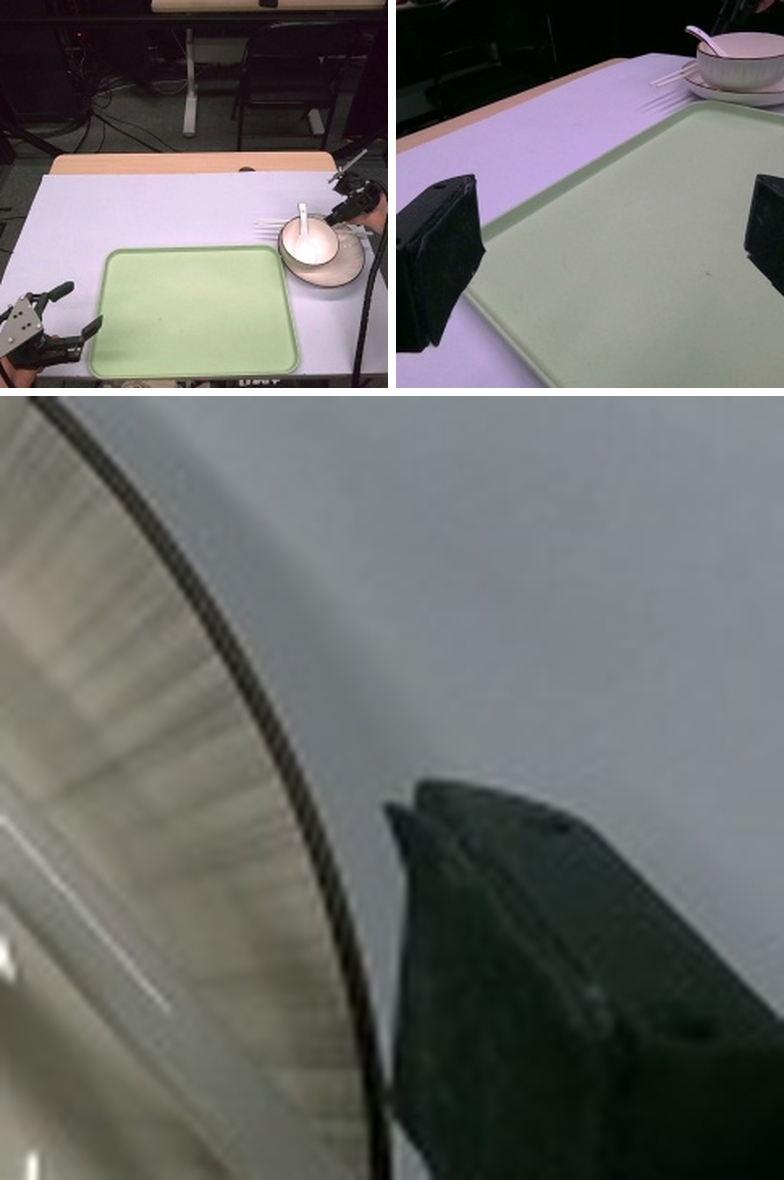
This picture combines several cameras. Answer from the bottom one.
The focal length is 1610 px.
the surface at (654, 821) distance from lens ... 16.1 cm
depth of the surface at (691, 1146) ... 7.4 cm
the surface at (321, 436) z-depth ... 15.6 cm
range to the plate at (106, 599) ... 11.4 cm
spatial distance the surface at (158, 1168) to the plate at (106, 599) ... 4.0 cm
